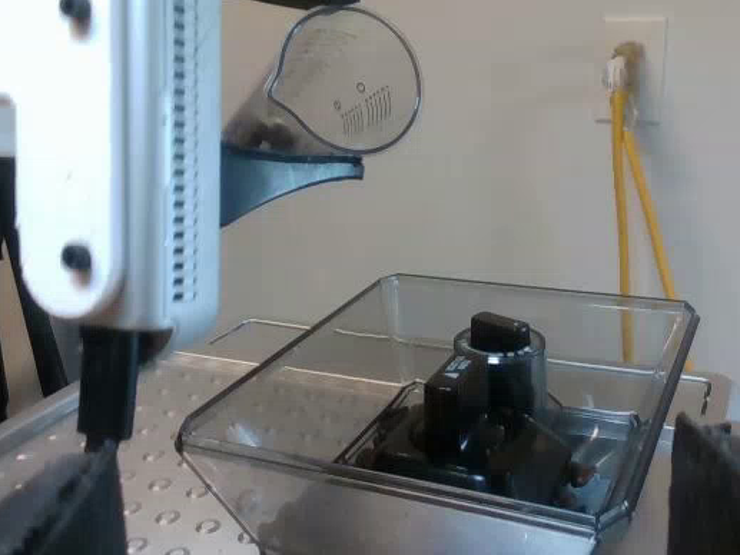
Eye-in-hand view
1. Depth-wise, which is further back, point x=349, y=222 or point x=488, y=359?
point x=349, y=222
2. Where along the depth axis is point x=560, y=276, counting from the camera in mm? Leave out the unit.
1130
3. Let me know the depth of point x=659, y=326. I need it in mm. Leave out the unit.
351
4. Estimate the camera's range to point x=73, y=265. I need it in mm. Leave out the unit.
174
5. Is point x=351, y=236 less than 2000 mm out from the lens? (yes/no)
Yes
6. What depth would a depth sensor at the camera report for point x=601, y=365 in mm? Leave out the unit.
363
7. Length of the straight line joining point x=560, y=276 and point x=601, y=365 in mm? Leave out the unit.
783
8. Find the distance between point x=351, y=236 and point x=659, y=326. I need it in mm. Leave out the unit.
916
